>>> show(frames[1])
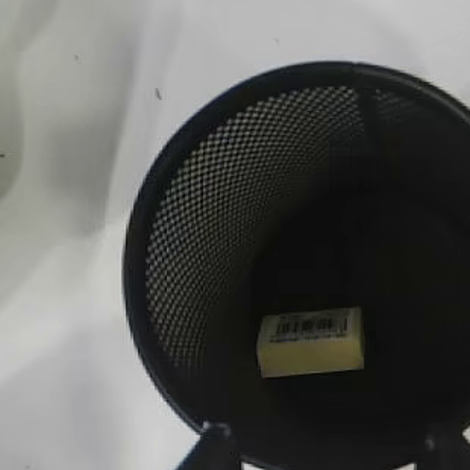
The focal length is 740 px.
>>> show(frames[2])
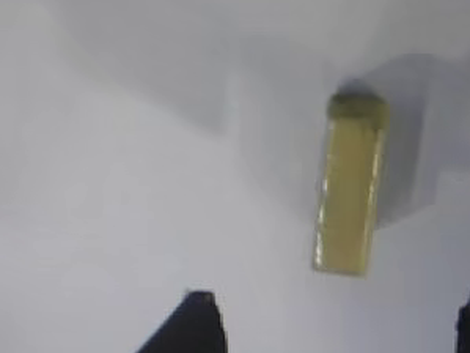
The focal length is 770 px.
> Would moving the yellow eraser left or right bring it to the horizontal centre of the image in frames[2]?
Left
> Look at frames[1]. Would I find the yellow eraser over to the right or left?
Right
